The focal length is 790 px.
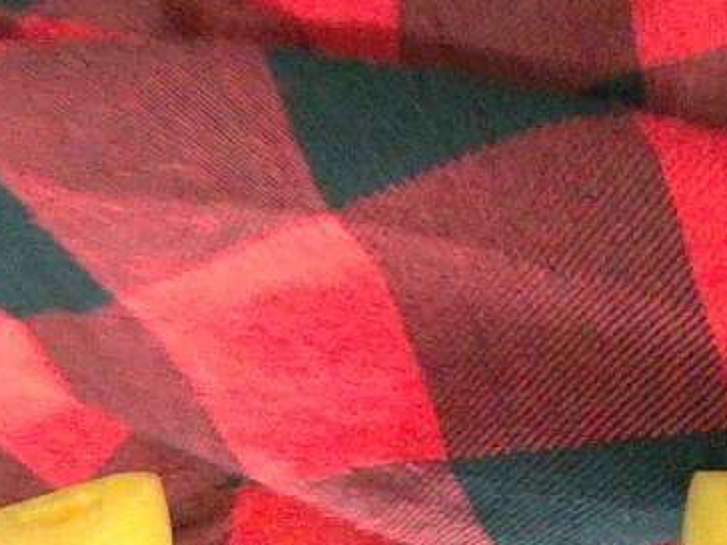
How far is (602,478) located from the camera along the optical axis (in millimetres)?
95

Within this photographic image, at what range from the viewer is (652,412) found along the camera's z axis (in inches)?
3.57

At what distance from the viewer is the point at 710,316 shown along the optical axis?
85 mm

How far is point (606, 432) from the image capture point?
0.09 m

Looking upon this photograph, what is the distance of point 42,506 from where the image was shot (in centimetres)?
8.5

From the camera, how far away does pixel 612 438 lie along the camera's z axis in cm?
9.3
